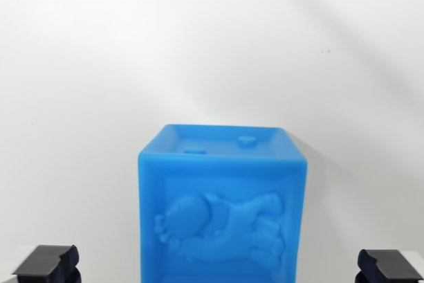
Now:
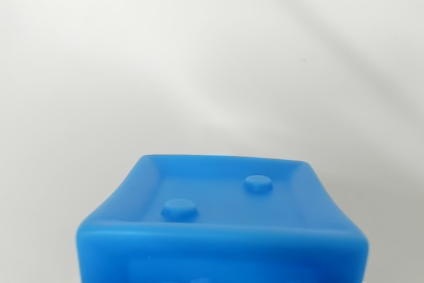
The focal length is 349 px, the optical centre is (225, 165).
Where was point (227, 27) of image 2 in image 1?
[235, 10]
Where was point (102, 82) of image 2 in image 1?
[83, 78]
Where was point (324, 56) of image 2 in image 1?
[353, 46]
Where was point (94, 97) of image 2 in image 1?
[74, 96]
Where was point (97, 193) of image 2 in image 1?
[80, 210]
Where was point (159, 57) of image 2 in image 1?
[152, 47]
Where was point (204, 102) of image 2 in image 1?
[207, 101]
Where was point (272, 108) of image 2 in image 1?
[288, 109]
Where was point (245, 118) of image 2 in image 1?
[256, 121]
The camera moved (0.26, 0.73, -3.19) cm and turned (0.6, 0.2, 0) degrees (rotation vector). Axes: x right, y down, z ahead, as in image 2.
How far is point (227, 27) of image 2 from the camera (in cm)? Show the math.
Match in image 1: (235, 10)
Lens distortion: small
Without the rotation = (235, 10) rotated by (-0.6, -0.2, 0) degrees = (234, 14)
Shift in y = 14 - 27 = -13 px
Pixels from centre = 14 - 165 = -151 px
Depth = (focal length × move down - pixels from centre × move ahead) / shift = (349 × 0.73 - (-151) × (-3.19)) / (-13) = (254.77 - 481.69) / (-13) = -226.92 / (-13) = 17.5 cm
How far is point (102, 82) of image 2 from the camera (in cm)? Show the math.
Match in image 1: (83, 78)
Lens distortion: small
Without the rotation = (83, 78) rotated by (-0.6, -0.2, 0) degrees = (82, 82)
Shift in x = 82 - 102 = -20 px
Pixels from centre = 82 - 225 = -143 px
Depth = (focal length × move right - pixels from centre × move ahead) / shift = (349 × 0.26 - (-143) × (-3.19)) / (-20) = (90.74 - 456.17) / (-20) = -365.43 / (-20) = 18.3 cm
